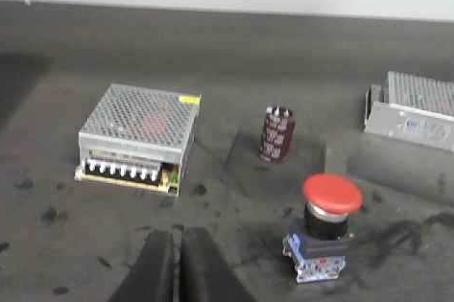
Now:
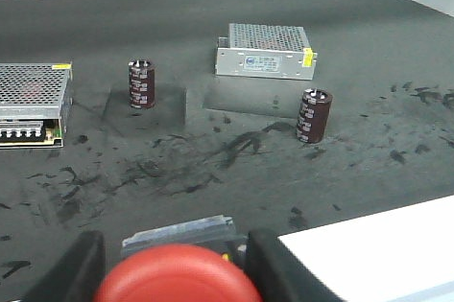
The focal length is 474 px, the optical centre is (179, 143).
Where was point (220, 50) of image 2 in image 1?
[376, 104]
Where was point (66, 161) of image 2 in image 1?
[179, 216]
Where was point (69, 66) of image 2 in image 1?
[198, 100]
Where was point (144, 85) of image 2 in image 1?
[280, 137]
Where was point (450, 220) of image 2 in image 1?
out of view
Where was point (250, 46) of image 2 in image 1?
[415, 105]
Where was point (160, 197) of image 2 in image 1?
[287, 294]
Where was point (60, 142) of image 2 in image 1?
[176, 190]
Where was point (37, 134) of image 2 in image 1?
[153, 178]
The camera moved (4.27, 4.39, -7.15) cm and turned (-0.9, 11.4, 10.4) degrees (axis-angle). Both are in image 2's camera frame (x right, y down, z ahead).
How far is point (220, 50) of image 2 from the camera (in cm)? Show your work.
Match in image 1: (376, 104)
Lens distortion: small
Without the rotation = (376, 104) rotated by (0.9, -11.4, -10.4) degrees = (263, 74)
Parallax in x = 263 - 220 = 43 px
Pixels from centre = 263 - 179 = 84 px
Depth = (focal length * move right - pixels from centre * move ahead) / parallax = (474 * 4.27 - 84 * (-7.15)) / 43 = (2023.98 - (-600.6)) / 43 = 2624.58 / 43 = 61.0 cm
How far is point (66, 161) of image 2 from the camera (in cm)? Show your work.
Match in image 1: (179, 216)
Lens distortion: small
Without the rotation = (179, 216) rotated by (0.9, -11.4, -10.4) degrees = (97, 217)
Parallax in y = 217 - 161 = 56 px
Pixels from centre = 217 - 143 = 74 px
Depth = (focal length * move down - pixels from centre * move ahead) / parallax = (474 * 4.39 - 74 * (-7.15)) / 56 = (2080.86 - (-529.1)) / 56 = 2609.96 / 56 = 46.6 cm
